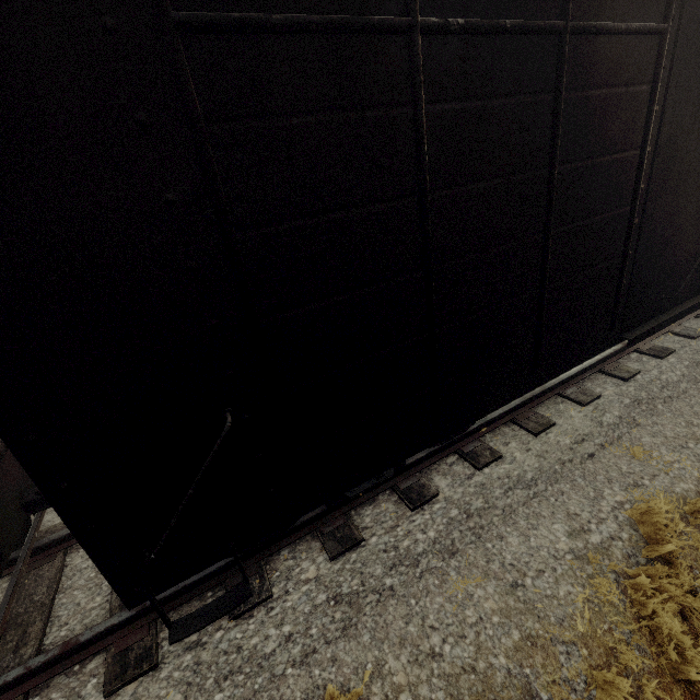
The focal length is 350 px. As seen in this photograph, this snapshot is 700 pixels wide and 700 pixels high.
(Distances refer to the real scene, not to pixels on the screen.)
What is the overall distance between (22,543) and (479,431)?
5809mm

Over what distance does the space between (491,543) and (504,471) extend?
0.92 m

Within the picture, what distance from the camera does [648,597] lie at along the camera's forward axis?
3.11 meters

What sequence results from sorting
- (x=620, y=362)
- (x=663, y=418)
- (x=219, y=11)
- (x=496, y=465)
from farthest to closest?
(x=620, y=362) > (x=663, y=418) > (x=496, y=465) > (x=219, y=11)

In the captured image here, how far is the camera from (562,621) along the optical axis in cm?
304

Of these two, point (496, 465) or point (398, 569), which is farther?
point (496, 465)

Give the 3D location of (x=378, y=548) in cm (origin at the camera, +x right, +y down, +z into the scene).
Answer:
(30, 208, 368)

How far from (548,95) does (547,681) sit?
4550 millimetres

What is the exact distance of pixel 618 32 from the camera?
107 inches

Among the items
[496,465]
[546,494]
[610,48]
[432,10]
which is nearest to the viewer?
[432,10]

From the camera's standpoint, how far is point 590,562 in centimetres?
339

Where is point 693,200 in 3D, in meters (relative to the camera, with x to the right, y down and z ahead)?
(4.02, -1.74, 4.09)

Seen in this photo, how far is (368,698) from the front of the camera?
8.96 ft

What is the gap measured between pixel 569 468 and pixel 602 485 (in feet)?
1.17

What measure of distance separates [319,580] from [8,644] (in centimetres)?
300

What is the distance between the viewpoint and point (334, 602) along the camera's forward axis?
3.31m

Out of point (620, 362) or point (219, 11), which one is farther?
point (620, 362)

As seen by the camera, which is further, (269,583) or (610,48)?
(269,583)

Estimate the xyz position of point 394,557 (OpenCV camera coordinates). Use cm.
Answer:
(46, 213, 360)

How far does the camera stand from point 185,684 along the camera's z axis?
2.89 meters

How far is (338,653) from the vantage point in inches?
119

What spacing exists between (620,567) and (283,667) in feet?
10.4

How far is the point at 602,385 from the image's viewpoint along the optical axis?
5516 mm
